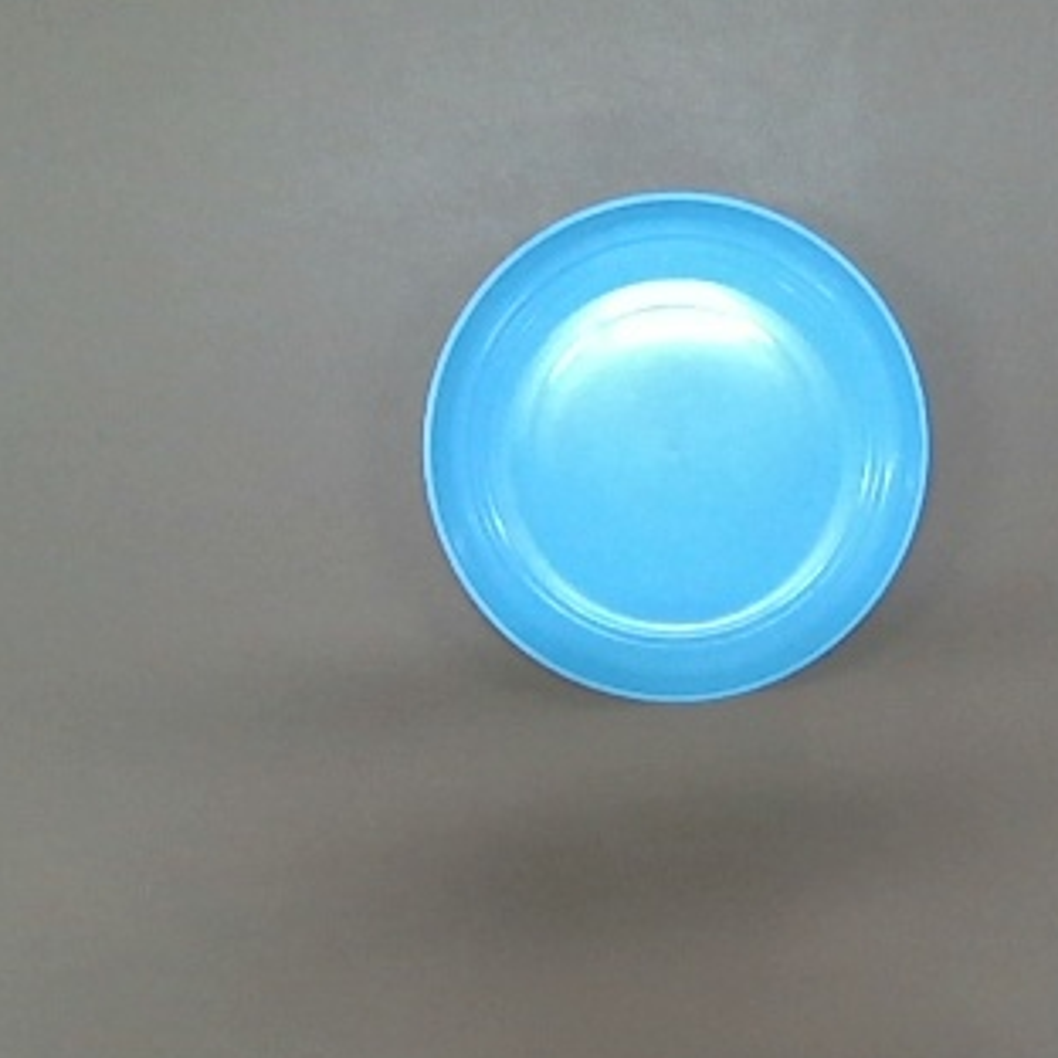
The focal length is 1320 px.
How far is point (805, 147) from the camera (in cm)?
51.1
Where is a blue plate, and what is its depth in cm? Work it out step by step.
Pixel: (676, 432)
Edges: (497, 626), (854, 269)
Apparent size = √((854 − 497)² + (626 − 269)²) = 505 px
True size ≈ 19.8 cm
Depth = focal length × true size / apparent size = 1320 × 19.8 / 505 = 51.8 cm
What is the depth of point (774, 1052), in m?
0.601
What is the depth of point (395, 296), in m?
0.524
